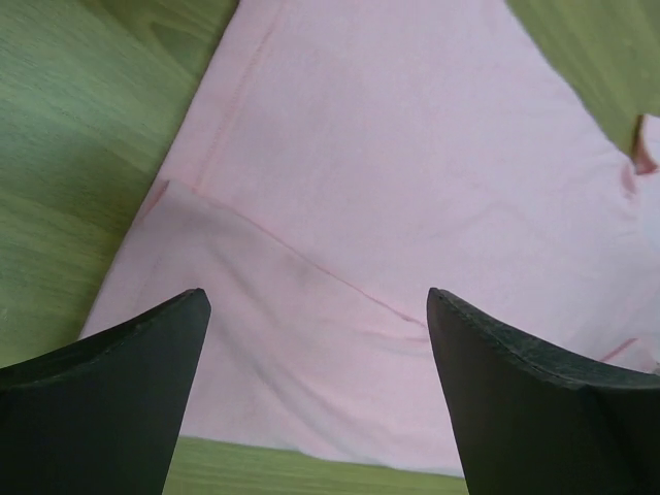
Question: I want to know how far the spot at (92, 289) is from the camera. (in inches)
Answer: roughly 7.1 in

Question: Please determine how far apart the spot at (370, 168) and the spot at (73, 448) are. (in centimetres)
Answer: roughly 20.4 cm

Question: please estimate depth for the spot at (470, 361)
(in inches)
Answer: roughly 4.2 in

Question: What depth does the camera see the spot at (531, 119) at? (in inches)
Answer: roughly 12.2 in

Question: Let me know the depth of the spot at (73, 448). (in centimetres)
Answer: roughly 7.4 cm

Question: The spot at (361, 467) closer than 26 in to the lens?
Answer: yes

